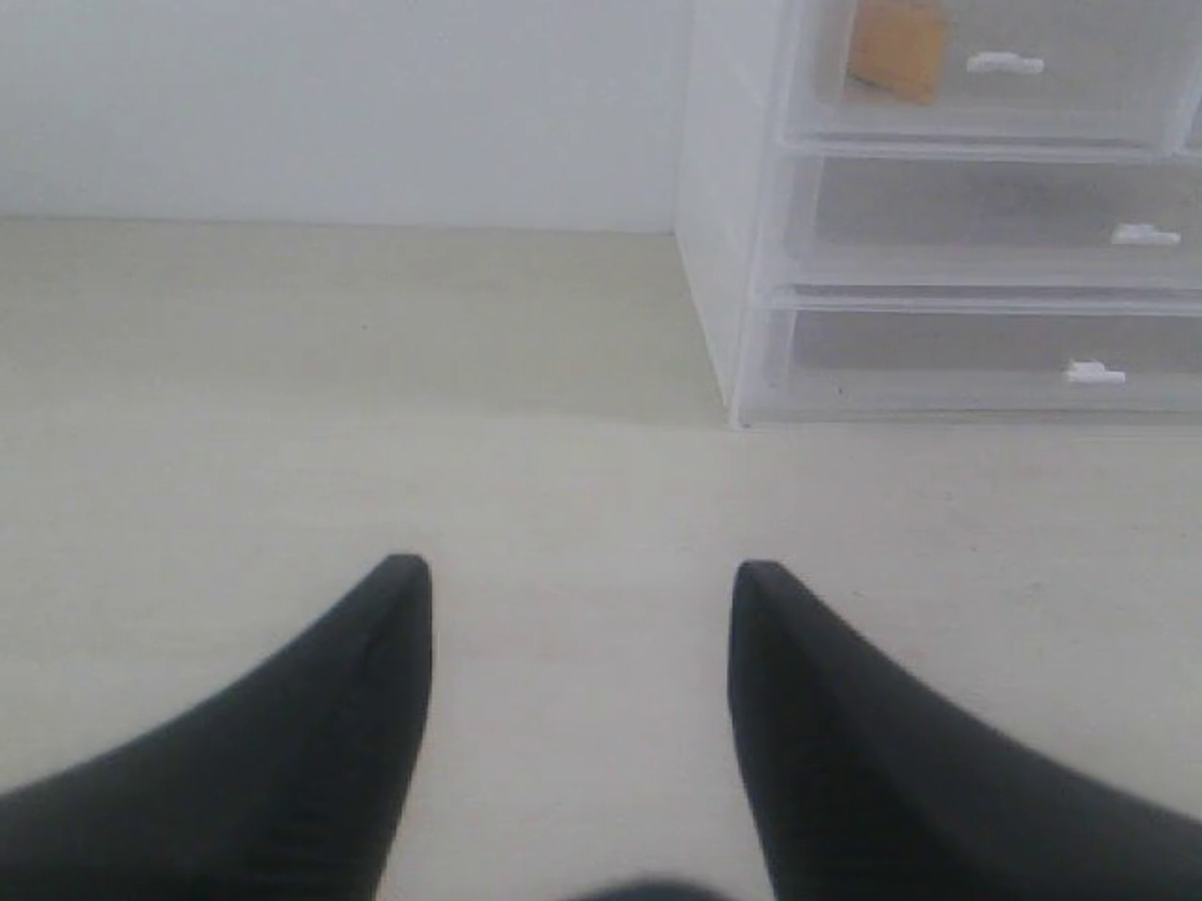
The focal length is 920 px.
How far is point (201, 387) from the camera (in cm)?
50.2
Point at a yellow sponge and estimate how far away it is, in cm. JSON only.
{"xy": [896, 45], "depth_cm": 39.6}
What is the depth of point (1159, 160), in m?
0.423
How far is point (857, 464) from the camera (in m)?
0.463
